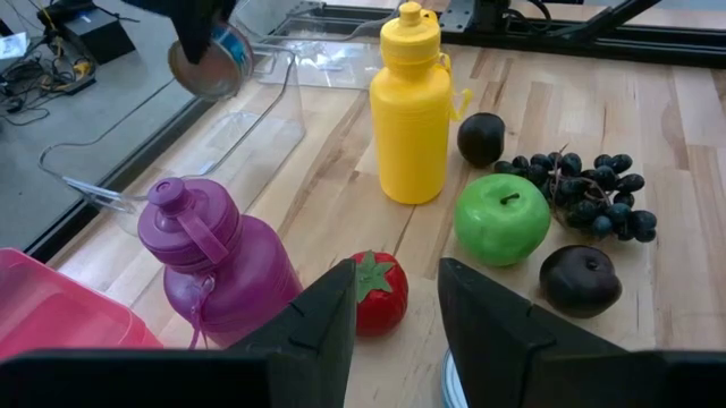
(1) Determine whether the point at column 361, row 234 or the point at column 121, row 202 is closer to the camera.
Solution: the point at column 361, row 234
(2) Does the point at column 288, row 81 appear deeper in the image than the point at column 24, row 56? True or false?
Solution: false
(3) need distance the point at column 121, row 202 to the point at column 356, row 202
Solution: around 29.4 cm
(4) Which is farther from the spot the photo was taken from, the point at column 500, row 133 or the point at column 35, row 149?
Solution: the point at column 35, row 149
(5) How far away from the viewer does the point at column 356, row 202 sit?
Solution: around 41.3 cm
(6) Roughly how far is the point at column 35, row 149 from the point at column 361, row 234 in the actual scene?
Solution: around 259.1 cm
